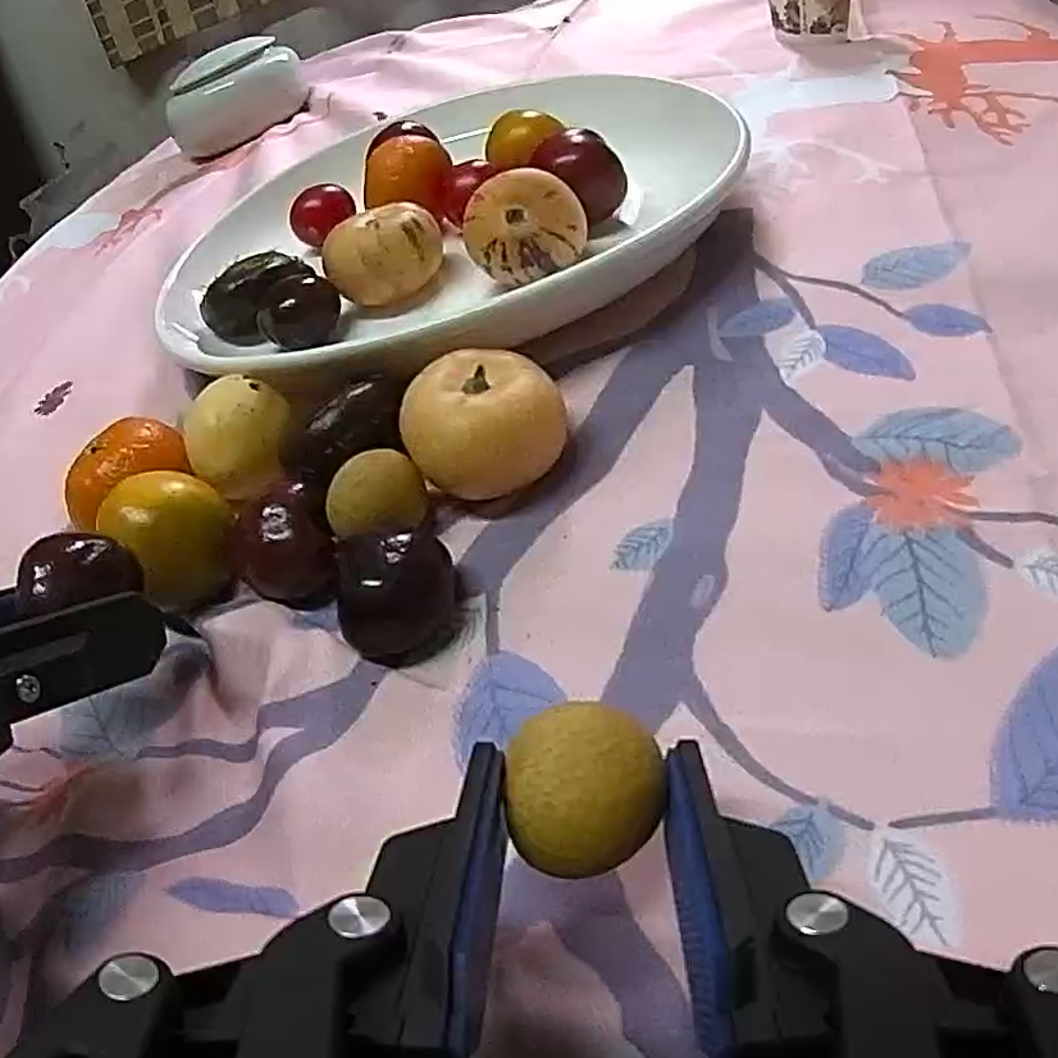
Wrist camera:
Suppose the white plate at (682,144) doesn't move. Would the small yellow-green fruit at (583,792) have to travel farther from the camera or closer to the camera to reach it?

Farther.

Is the small yellow-green fruit at (583,792) narrow enough for the robot's fingers, which open to 1 cm?

No.

in the picture, is the small yellow-green fruit at (583,792) down or up relative to the white plate at (682,144)?

Down.

